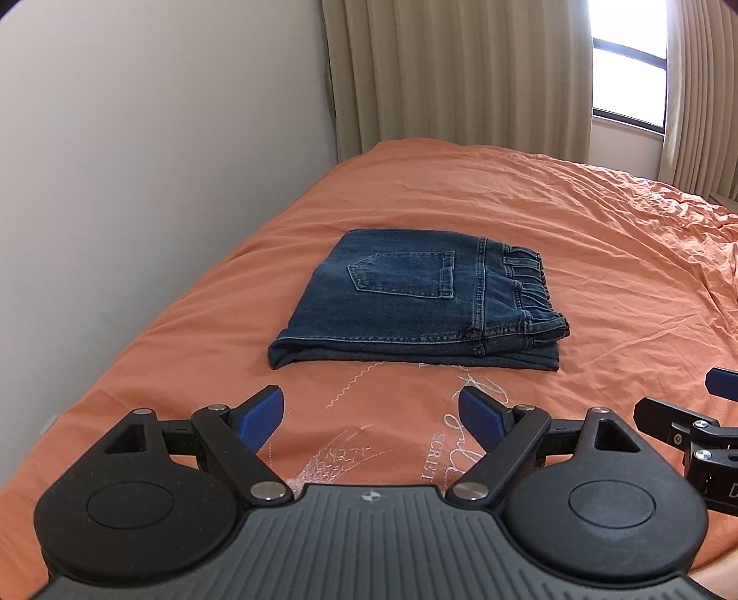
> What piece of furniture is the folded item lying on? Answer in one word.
Bed
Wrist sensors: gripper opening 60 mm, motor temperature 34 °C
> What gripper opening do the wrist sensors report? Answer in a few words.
60 mm
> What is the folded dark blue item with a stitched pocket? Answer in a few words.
Folded denim clothing
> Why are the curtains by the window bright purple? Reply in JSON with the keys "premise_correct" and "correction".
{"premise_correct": false, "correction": "The curtains are beige, not purple."}
> Is the gap between the camera and the orange bed near (x=600, y=259) smaller than 40 inches? Reply YES or NO.
YES
